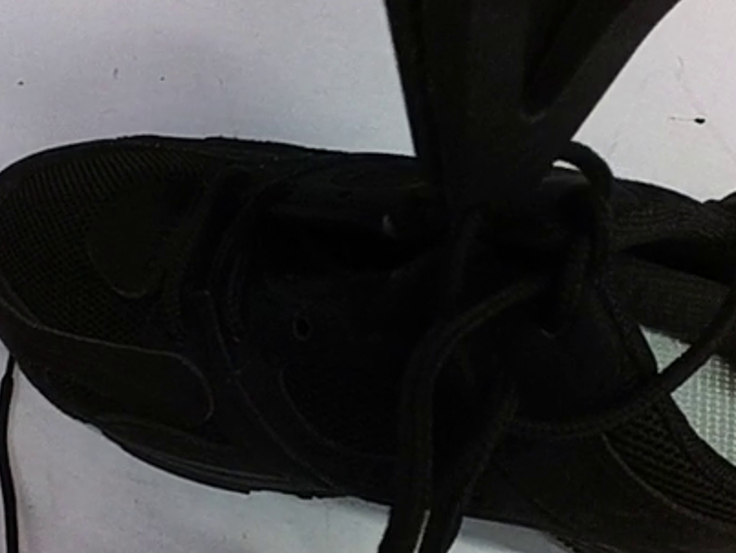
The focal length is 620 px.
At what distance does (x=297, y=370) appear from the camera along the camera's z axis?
116 mm

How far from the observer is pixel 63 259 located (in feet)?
0.458

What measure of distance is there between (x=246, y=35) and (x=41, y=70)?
0.099 metres

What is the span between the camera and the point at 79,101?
9.60 inches

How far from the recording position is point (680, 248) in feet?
0.374

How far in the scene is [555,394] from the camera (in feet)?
0.316

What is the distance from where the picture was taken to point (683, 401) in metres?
0.137

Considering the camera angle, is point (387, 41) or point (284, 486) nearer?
point (284, 486)

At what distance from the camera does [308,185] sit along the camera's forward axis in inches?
5.22

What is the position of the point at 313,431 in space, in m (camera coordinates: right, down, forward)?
(-0.011, 0.030, 0.117)

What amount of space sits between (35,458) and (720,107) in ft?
0.991

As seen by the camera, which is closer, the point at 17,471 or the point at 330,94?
the point at 17,471

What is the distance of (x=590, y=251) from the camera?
0.299 ft

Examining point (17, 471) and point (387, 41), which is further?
point (387, 41)

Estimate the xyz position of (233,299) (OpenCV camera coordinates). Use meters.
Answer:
(-0.027, 0.004, 0.123)

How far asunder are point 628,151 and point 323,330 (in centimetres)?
16.7

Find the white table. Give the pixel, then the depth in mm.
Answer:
(121, 26), 261 mm

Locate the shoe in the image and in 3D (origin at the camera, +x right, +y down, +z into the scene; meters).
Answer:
[213, 337], at (-0.032, 0.012, 0.124)

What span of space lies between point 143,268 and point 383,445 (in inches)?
2.60
